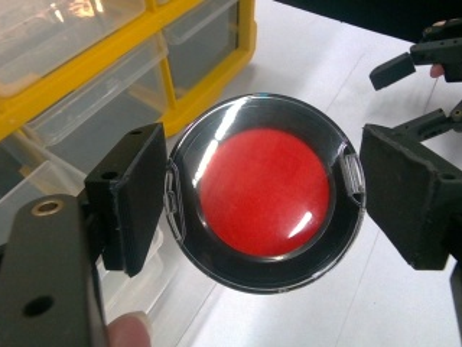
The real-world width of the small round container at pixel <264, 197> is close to 5.6 centimeters.
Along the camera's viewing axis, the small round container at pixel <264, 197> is 9.0 centimeters out.
